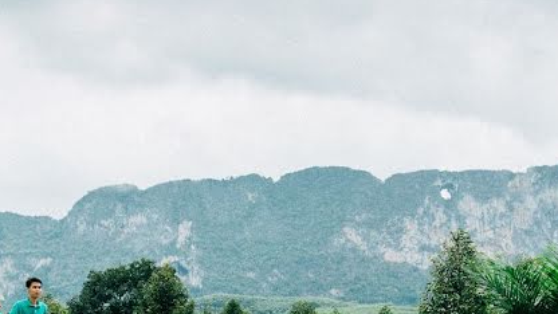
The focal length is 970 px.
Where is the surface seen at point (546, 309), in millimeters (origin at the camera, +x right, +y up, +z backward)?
(3099, -1760, -11295)

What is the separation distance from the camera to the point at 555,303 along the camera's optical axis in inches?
444

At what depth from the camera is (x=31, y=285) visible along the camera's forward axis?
13.0 meters

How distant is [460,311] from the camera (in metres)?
58.6

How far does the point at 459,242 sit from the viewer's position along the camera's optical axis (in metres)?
67.0

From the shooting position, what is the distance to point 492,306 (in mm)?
11722

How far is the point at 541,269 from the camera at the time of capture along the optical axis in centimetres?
1148

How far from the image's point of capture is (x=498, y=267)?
11.5 metres

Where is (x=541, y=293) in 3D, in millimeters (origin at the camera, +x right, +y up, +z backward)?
(3029, -1570, -11257)

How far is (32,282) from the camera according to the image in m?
12.7

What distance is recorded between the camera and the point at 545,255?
1147 centimetres
